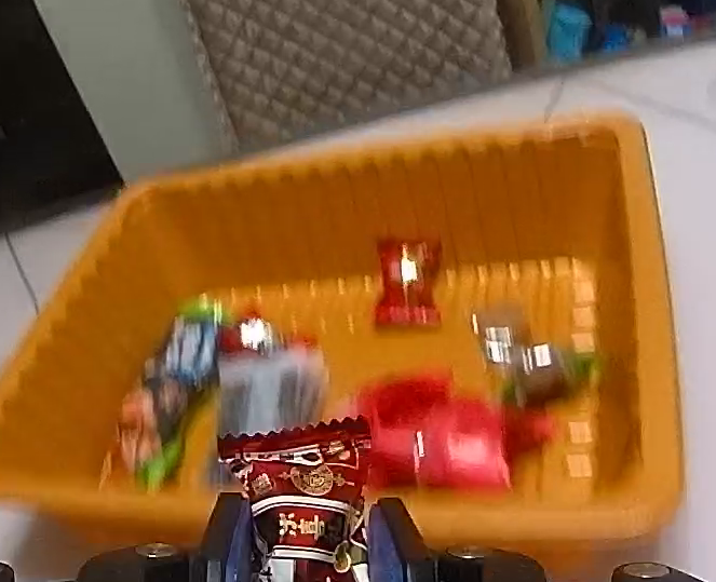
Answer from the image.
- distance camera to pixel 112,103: 1423 millimeters
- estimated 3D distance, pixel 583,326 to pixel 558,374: 50 millimeters
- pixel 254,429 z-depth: 322 millimeters
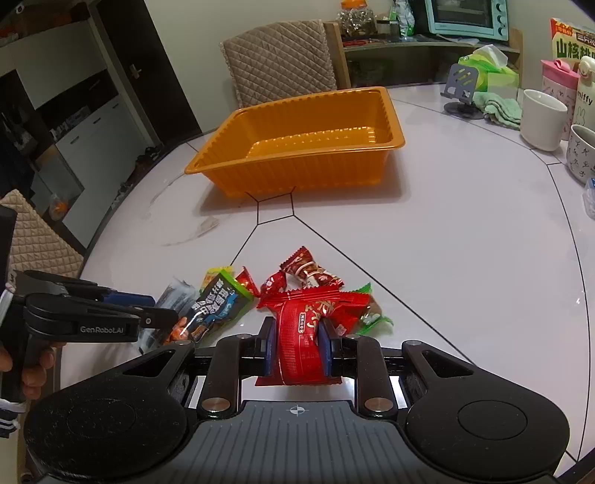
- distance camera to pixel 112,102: 2044 millimeters
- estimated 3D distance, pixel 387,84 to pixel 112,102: 2617 millimeters
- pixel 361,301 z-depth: 205 millimeters
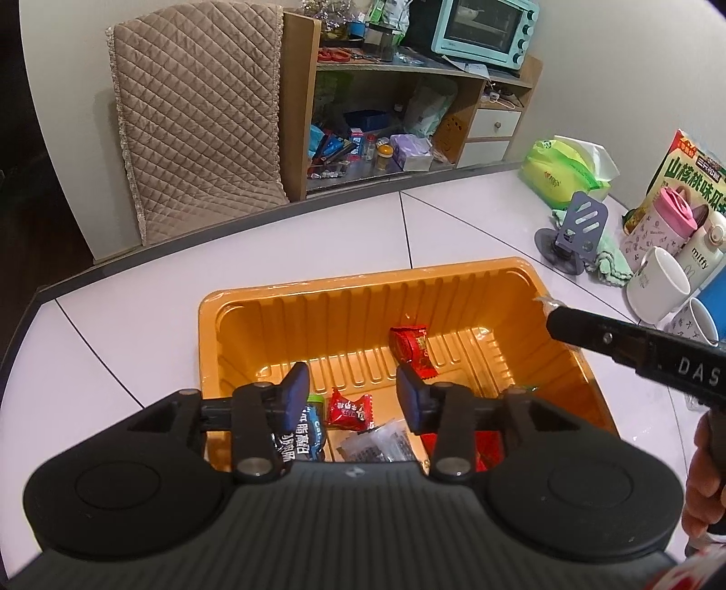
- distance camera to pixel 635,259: 407 millimeters
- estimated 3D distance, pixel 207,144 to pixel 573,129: 1204 millimeters
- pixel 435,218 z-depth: 410 millimeters
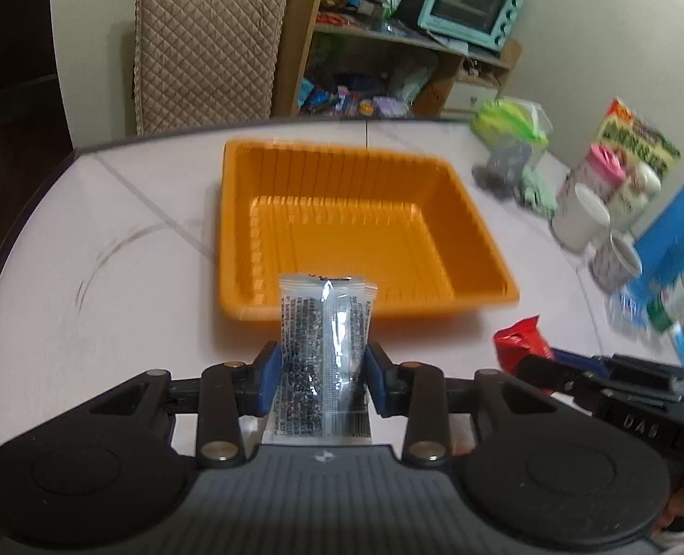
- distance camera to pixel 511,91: 1187 millimeters
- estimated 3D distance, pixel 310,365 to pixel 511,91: 1491 millimeters
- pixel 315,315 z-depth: 157 millimeters
